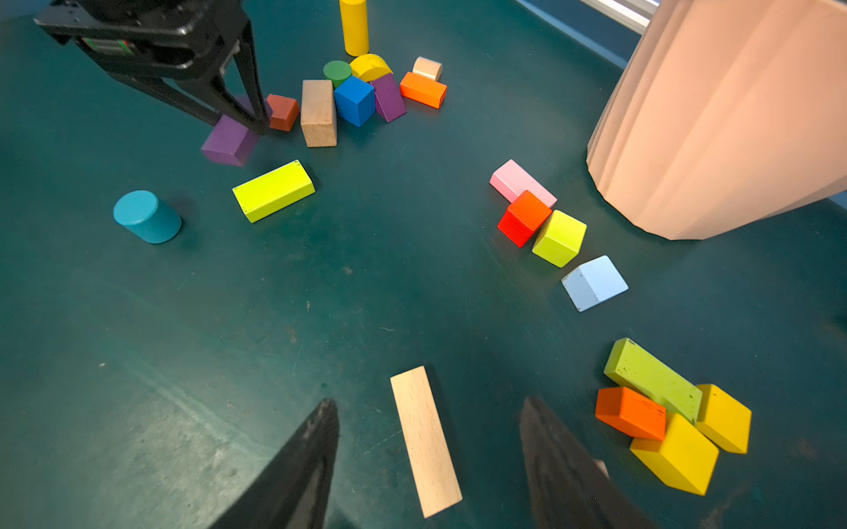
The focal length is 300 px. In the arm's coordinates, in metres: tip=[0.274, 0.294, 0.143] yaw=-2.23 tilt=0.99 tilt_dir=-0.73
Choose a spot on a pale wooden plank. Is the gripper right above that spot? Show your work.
Pale wooden plank: at (424, 439)
Where the gripper would land: (407, 425)
Error right in the image ~ 0.011 m
Error up in the image ~ -0.008 m
Image right, in the arm's axes = (cos(yaw), sin(yaw)) = (cos(-2.23), sin(-2.23)) = (-0.612, -0.790)
Image up, in the arm's axes = (-sin(yaw), cos(yaw)) = (0.790, -0.612)
Move = error right * image right + error up * image up = 0.011 * (-0.612, -0.790) + (-0.008) * (0.790, -0.612) = (-0.013, -0.004) m
New position = tip + move = (0.274, 0.294) + (-0.013, -0.004) = (0.261, 0.290) m
Distance to move = sqrt((-0.013)**2 + (-0.004)**2) = 0.014 m
Lined up (within 0.02 m)? 0.014 < 0.02, so yes
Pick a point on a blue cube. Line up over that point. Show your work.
Blue cube: at (356, 100)
Where the gripper would land: (407, 425)
Error right in the image ~ -0.063 m
Error up in the image ~ 0.269 m
Image right, in the arm's axes = (cos(yaw), sin(yaw)) = (cos(-2.23), sin(-2.23)) = (-0.612, -0.790)
Image up, in the arm's axes = (-sin(yaw), cos(yaw)) = (0.790, -0.612)
Move = error right * image right + error up * image up = -0.063 * (-0.612, -0.790) + 0.269 * (0.790, -0.612) = (0.251, -0.115) m
New position = tip + move = (0.274, 0.294) + (0.251, -0.115) = (0.525, 0.179) m
Distance to move = sqrt(0.251**2 + (-0.115)**2) = 0.276 m
Lined up already (within 0.02 m)? 0.276 >= 0.02, so no
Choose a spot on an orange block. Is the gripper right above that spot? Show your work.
Orange block: at (422, 89)
Where the gripper would land: (407, 425)
Error right in the image ~ 0.005 m
Error up in the image ~ 0.318 m
Image right, in the arm's axes = (cos(yaw), sin(yaw)) = (cos(-2.23), sin(-2.23)) = (-0.612, -0.790)
Image up, in the arm's axes = (-sin(yaw), cos(yaw)) = (0.790, -0.612)
Move = error right * image right + error up * image up = 0.005 * (-0.612, -0.790) + 0.318 * (0.790, -0.612) = (0.248, -0.199) m
New position = tip + move = (0.274, 0.294) + (0.248, -0.199) = (0.522, 0.095) m
Distance to move = sqrt(0.248**2 + (-0.199)**2) = 0.318 m
Lined up (within 0.02 m)? 0.318 >= 0.02, so no
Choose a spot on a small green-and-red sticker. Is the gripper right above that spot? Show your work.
Small green-and-red sticker: at (106, 45)
Where the gripper would land: (407, 425)
Error right in the image ~ -0.182 m
Error up in the image ~ 0.171 m
Image right, in the arm's axes = (cos(yaw), sin(yaw)) = (cos(-2.23), sin(-2.23)) = (-0.612, -0.790)
Image up, in the arm's axes = (-sin(yaw), cos(yaw)) = (0.790, -0.612)
Move = error right * image right + error up * image up = -0.182 * (-0.612, -0.790) + 0.171 * (0.790, -0.612) = (0.246, 0.039) m
New position = tip + move = (0.274, 0.294) + (0.246, 0.039) = (0.520, 0.333) m
Distance to move = sqrt(0.246**2 + 0.039**2) = 0.249 m
Lined up (within 0.02 m)? 0.249 >= 0.02, so no
